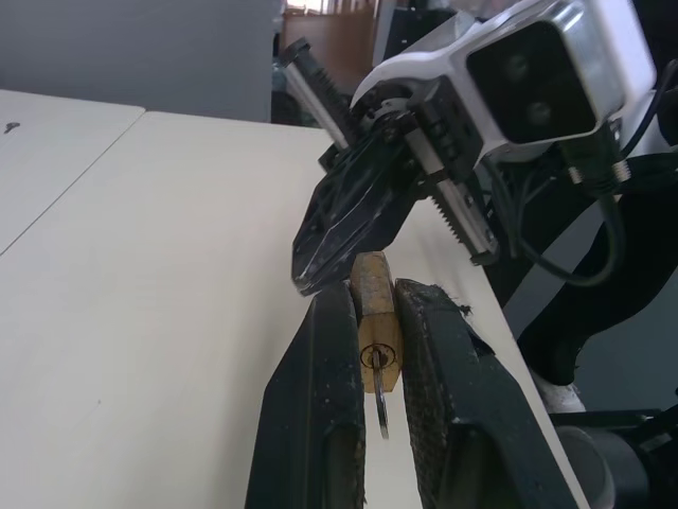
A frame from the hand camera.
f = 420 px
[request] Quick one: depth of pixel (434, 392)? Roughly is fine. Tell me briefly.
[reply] Around 7 cm.
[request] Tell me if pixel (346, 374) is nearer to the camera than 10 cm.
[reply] yes
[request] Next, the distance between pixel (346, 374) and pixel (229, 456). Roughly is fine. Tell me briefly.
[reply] 18 cm or so.
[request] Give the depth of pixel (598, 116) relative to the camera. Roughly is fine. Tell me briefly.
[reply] 13 cm.
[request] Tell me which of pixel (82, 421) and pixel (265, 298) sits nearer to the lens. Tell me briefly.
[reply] Pixel (82, 421), I think.
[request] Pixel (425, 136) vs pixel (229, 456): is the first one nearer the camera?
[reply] yes
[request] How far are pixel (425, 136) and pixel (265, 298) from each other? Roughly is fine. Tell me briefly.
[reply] Around 19 cm.
